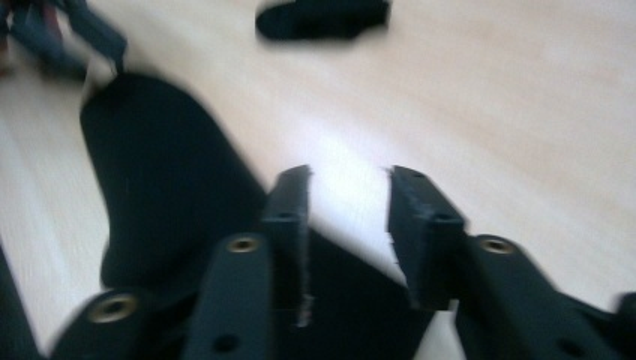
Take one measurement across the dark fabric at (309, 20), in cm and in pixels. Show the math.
Physical span ≈ 10.8 cm
Opposite edges: (257, 20), (387, 20)
Apparent span = 387 − 257 = 130 px
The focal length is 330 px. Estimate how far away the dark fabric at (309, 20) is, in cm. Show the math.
Depth = focal length × physical span ÷ apparent span = 330 × 10.8 ÷ 130 = 27.4 cm
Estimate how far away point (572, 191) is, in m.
0.17
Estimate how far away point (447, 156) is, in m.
0.19
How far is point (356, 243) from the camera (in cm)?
16.6
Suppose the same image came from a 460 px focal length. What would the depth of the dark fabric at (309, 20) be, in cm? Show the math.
Depth = focal length × physical span ÷ apparent span = 460 × 10.8 ÷ 130 = 38.2 cm
